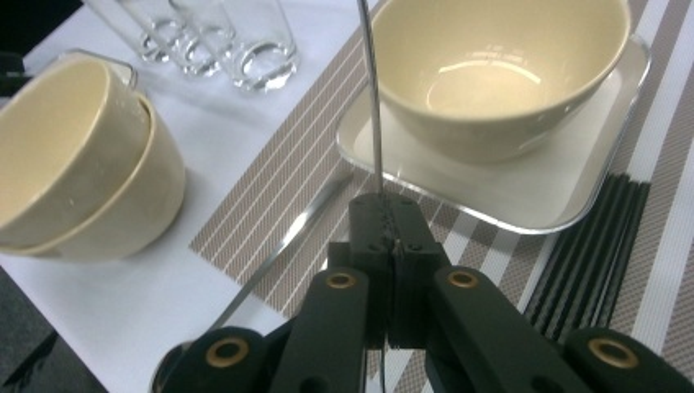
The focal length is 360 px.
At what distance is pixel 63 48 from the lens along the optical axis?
17.41 inches

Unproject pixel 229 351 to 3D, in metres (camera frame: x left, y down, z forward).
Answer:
(0.019, 0.025, 0.058)

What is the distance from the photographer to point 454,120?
152mm

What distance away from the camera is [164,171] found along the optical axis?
222mm

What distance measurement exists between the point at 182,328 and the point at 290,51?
0.221 meters

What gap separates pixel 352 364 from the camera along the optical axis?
0.051 m

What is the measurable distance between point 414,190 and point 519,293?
0.081 metres

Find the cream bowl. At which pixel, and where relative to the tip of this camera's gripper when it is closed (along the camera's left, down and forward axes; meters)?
[500,69], offset (-0.089, -0.090, 0.113)

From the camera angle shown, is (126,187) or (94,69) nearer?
(126,187)

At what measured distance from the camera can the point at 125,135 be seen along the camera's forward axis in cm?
19.4

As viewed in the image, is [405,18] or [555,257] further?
[405,18]

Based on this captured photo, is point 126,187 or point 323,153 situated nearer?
point 126,187

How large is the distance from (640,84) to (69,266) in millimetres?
397

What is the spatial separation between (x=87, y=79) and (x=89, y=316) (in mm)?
157

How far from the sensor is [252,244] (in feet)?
0.760

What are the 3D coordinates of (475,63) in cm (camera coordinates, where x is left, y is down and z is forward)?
(-8.4, -8.8, 23.0)

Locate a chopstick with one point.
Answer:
[372, 99]

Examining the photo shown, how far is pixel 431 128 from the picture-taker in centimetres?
16.5

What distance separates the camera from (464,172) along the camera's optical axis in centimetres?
21.5
